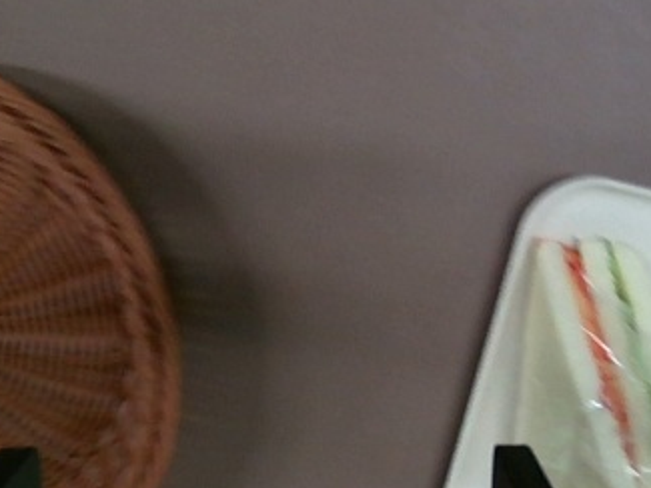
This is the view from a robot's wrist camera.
Assess if the point at column 333, row 359 is at a larger distance from the camera than the point at column 135, row 255.
yes
Report the depth value at the point at column 499, row 265. A rough figure will do. Answer in a sentence.
The camera sees the point at column 499, row 265 at a depth of 378 mm.
Need depth of the point at column 403, row 163 from the camera. A rough figure will do. Answer in a sentence.
The distance between the lens and the point at column 403, row 163 is 371 mm.
depth from camera for the point at column 5, row 393
A rough figure will do. Answer in a sentence.
Looking through the camera, the point at column 5, row 393 is about 409 mm away.
What's the depth of the point at column 307, row 307 in this frame? A rough figure will do. Answer in a sentence.
From the lens, the point at column 307, row 307 is about 394 mm away.
So how far away from us is the point at column 449, row 339 in this picture? A rough figure will do. Answer in a sentence.
In camera coordinates, the point at column 449, row 339 has a depth of 390 mm.
how far is the point at column 5, row 393 from the point at column 333, row 359 in real life
A rough figure will do. Answer in a sentence.
Going straight from the point at column 333, row 359 to the point at column 5, row 393 covers 169 mm.
I'd like to know the distance between the point at column 403, row 163 and the point at column 135, row 255. A rough figure will do. Answer in a sentence.
The point at column 403, row 163 and the point at column 135, row 255 are 131 mm apart.
